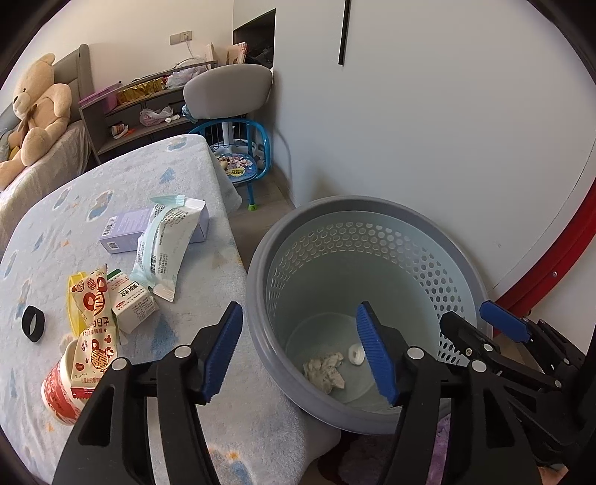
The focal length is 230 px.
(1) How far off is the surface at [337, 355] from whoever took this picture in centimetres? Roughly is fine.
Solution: 38
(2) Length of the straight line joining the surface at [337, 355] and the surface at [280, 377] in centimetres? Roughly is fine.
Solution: 27
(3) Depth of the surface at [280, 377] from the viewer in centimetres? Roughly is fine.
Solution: 14
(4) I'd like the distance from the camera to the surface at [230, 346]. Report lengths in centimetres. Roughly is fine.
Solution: 9
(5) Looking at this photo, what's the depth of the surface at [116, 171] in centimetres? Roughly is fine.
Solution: 37
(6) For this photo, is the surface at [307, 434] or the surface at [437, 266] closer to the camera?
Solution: surface at [307, 434]
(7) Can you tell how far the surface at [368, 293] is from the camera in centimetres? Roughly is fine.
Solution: 39
